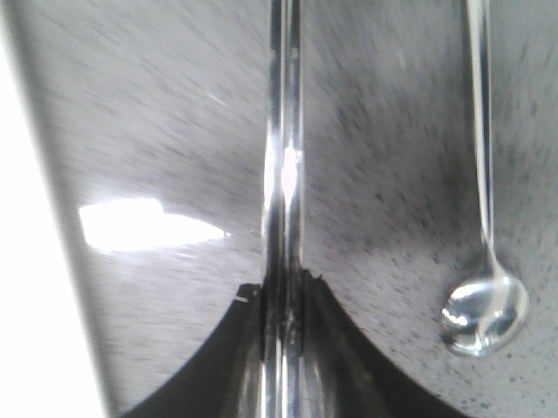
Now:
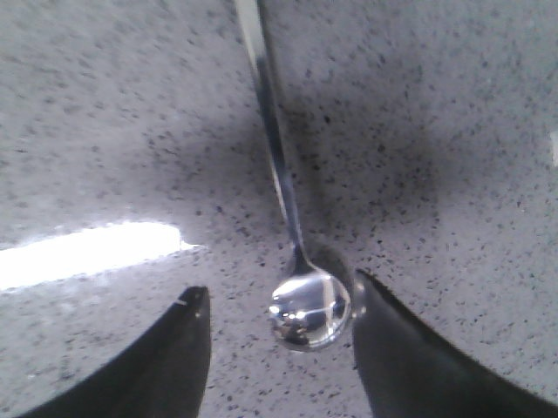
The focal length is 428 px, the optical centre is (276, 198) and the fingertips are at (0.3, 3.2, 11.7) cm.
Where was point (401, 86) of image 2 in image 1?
out of view
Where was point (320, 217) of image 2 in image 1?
[506, 216]
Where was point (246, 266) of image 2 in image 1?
[418, 260]
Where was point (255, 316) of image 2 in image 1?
[420, 313]
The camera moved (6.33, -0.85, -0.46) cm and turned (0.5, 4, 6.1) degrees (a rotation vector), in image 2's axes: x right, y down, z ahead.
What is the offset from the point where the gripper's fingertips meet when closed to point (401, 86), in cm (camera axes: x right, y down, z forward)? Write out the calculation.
Same point in image 1: out of view, so can't triangulate
Estimated depth ~ 18.5 cm
Right of the camera = (x - centre x) * depth / focal length = (401 - 276) * 18.5 / 428 = 5.4 cm
Down from the camera = (y - centre y) * depth / focal length = (86 - 198) * 18.5 / 428 = -4.8 cm
Offset = (right, down, depth) - fingertips = (5.4, -4.8, 18.5) - (0.3, 3.2, 11.7) = (5.1, -8.0, 6.8) cm
Is that point where the fingertips would close? no
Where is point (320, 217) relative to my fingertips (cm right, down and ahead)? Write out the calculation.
Same point in image 1: (506, 216)
Lens distortion: small
Corrected for the turn = (506, 216) rotated by (-0.5, -4, -6.1) degrees = (470, 197)
Parallax in x = 470 - 320 = 150 px
Pixels from centre = 470 - 276 = 194 px
Depth = (focal length * move right - pixels from centre * move ahead) / parallax = (428 * 6.33 - 194 * (-0.46)) / 150 = (2709.24 - (-89.24)) / 150 = 2798.48 / 150 = 18.7 cm
Right of the camera = (x - centre x) * depth / focal length = (320 - 276) * 18.7 / 428 = 1.9 cm
Down from the camera = (y - centre y) * depth / focal length = (217 - 198) * 18.7 / 428 = 0.8 cm
Offset = (right, down, depth) - fingertips = (1.9, 0.8, 18.7) - (0.3, 3.2, 11.7) = (1.6, -2.4, 7.0) cm
Is that point where the fingertips would close? no
